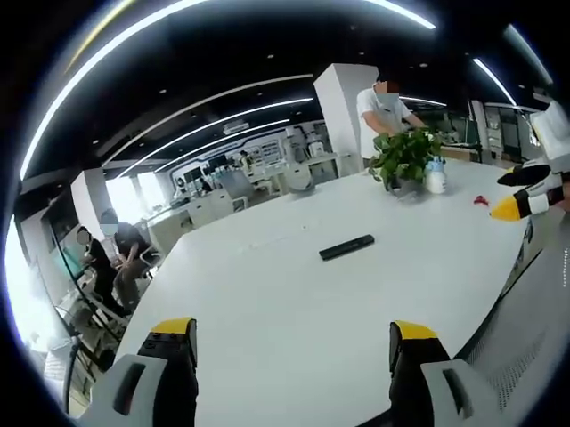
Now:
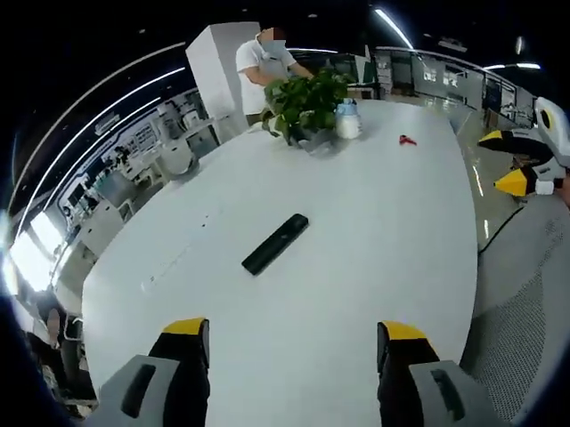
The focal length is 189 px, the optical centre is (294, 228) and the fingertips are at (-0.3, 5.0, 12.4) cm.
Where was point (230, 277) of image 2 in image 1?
[305, 259]
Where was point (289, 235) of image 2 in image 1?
[358, 245]
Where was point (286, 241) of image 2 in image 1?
[354, 248]
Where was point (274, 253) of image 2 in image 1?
[343, 252]
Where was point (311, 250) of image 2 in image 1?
[368, 257]
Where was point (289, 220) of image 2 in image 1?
[362, 237]
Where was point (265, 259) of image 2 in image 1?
[336, 253]
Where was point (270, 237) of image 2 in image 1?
[344, 243]
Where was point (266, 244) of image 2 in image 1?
[340, 246]
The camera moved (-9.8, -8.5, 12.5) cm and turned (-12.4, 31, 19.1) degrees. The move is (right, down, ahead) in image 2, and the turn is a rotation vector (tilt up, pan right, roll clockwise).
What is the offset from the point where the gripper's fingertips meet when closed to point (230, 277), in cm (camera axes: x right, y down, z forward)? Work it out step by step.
Same point in image 1: (305, 259)
Lens distortion: too large to triangulate
Depth by eye ≈ 32.7 cm
Right of the camera ≈ -11.9 cm
Down from the camera ≈ 9.2 cm
Offset = (right, down, depth) − fingertips = (-11.9, 9.2, 32.7) − (-0.3, 5.0, 12.4) = (-11.6, 4.2, 20.3) cm
If I closed now, would that point be between the fingertips? no
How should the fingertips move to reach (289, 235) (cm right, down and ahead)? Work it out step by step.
Same point in image 1: (358, 245)
Lens distortion: too large to triangulate
Depth by eye ≈ 35.6 cm
Right of the camera = (x − centre x) × depth ÷ focal length = (289 − 294) × 35.6 ÷ 189 = -0.9 cm
Down from the camera = (y − centre y) × depth ÷ focal length = (235 − 228) × 35.6 ÷ 189 = 1.3 cm
Offset = (right, down, depth) − fingertips = (-0.9, 1.3, 35.6) − (-0.3, 5.0, 12.4) = (-0.6, -3.7, 23.2) cm
If I closed now, would that point be between the fingertips? no
